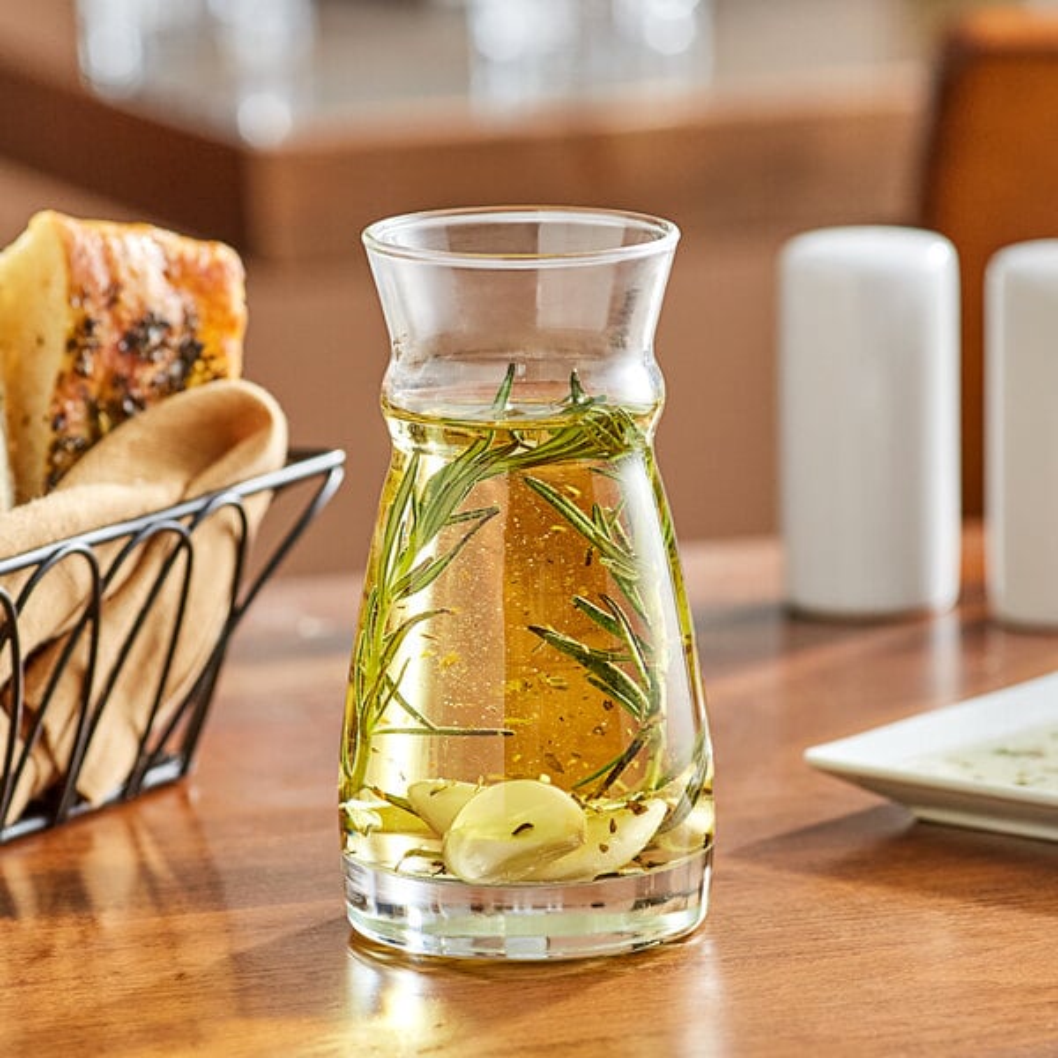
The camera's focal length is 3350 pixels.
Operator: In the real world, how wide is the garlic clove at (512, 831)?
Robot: 0.6 inches
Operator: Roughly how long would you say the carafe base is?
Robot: 2.4 inches
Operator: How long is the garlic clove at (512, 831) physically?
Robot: 0.9 inches
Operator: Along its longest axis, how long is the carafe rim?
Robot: 2.2 inches
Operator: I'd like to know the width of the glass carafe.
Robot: 2.2 inches
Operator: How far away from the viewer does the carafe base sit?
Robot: 22.4 inches
